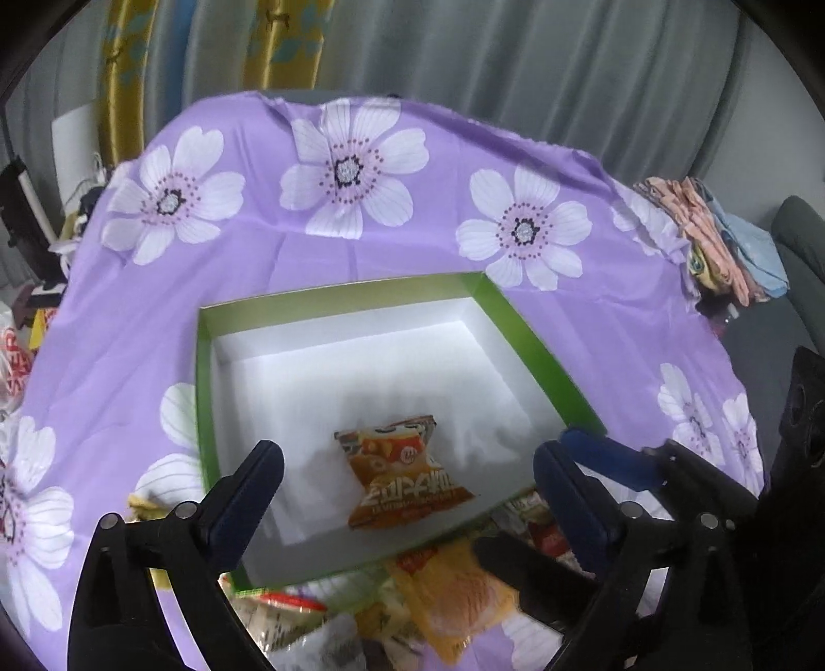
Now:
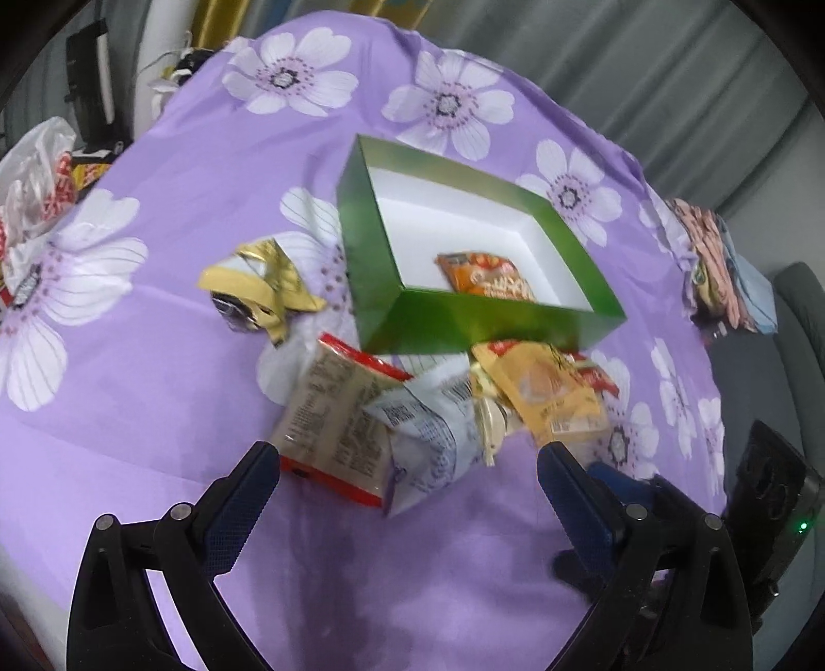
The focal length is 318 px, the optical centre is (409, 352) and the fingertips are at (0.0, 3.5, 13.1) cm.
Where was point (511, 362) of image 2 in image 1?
[424, 583]
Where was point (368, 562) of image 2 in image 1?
out of view
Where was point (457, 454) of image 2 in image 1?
out of view
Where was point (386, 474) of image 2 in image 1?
out of view
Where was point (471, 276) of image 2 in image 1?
[369, 467]
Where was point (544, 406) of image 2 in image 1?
[457, 640]
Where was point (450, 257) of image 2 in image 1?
[343, 441]
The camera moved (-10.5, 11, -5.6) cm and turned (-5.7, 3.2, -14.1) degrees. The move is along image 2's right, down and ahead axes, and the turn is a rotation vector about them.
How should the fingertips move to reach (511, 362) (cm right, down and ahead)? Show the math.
In image 1: (424, 583)
Lens distortion: too large to triangulate
Depth by eye: about 21.6 cm
Right of the camera: about 7.2 cm
Down from the camera: about 0.7 cm
From the fingertips = (right, down, depth) - fingertips = (7.2, 0.7, 21.6) - (0.0, 3.5, 13.1) = (7.2, -2.8, 8.5) cm
Between the fingers? no
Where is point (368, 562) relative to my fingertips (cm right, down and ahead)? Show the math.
In image 1: out of view, so can't triangulate
Depth by eye: about 14.3 cm
Right of the camera: about -2.2 cm
Down from the camera: about 11.3 cm
From the fingertips = (right, down, depth) - fingertips = (-2.2, 11.3, 14.3) - (0.0, 3.5, 13.1) = (-2.2, 7.8, 1.2) cm
Between the fingers? no
